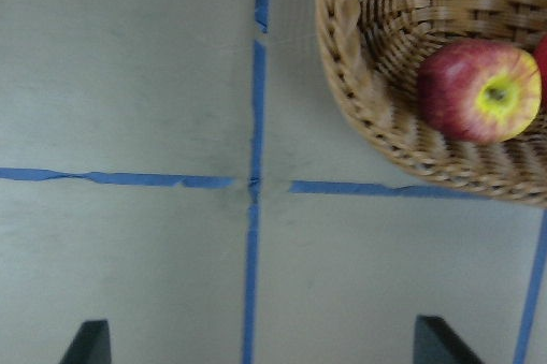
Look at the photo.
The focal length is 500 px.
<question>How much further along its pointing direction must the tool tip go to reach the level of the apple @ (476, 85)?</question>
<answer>0.158 m</answer>
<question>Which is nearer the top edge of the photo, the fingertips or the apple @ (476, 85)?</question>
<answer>the apple @ (476, 85)</answer>
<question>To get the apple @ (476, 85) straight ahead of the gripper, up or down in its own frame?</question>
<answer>up</answer>
